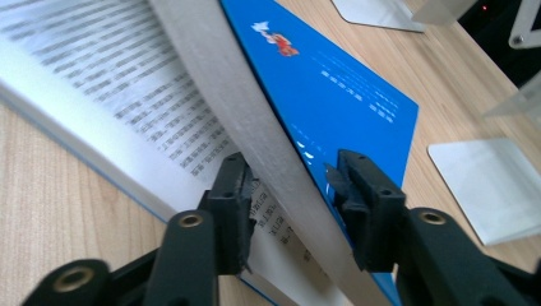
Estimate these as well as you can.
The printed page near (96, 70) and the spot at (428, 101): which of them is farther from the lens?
the spot at (428, 101)
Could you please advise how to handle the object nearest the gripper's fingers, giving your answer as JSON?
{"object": "open book with a blue cover", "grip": "hold the cover and pages together gently but firmly", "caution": "avoid creasing or tearing the pages"}
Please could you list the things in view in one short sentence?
I can see a blue-covered book, two black gripper fingers, flat white pieces and a wood-grain surface.
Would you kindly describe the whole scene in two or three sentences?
An open book with a bright blue cover is on a light wood-grain surface, with a page of printed text showing on the left. Two black gripper fingers reach in from the bottom of the view. On the right there are flat white pieces on the surface.
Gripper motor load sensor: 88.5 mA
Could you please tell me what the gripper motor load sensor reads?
The gripper motor load sensor reads 88.5 mA.
